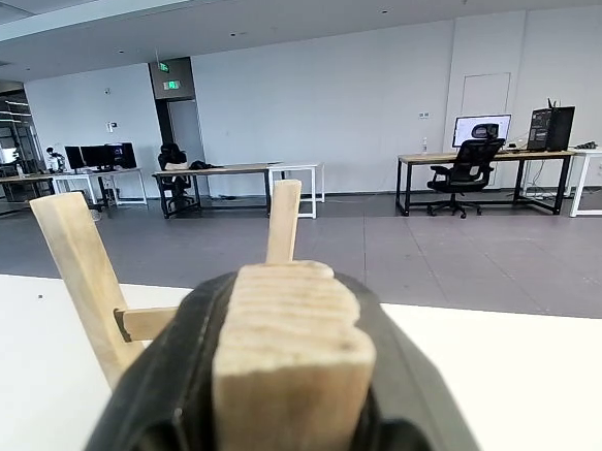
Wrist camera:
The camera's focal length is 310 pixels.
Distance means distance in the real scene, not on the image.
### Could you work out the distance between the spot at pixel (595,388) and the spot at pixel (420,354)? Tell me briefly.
Around 340 mm.

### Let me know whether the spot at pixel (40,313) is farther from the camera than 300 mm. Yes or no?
yes

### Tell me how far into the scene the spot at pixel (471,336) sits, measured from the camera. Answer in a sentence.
It's 354 mm away.

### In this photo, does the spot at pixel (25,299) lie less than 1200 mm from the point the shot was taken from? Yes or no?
yes

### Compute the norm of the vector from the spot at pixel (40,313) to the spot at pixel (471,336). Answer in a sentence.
They're about 591 mm apart.

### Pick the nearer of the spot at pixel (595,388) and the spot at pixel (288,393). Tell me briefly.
Closer: the spot at pixel (288,393)

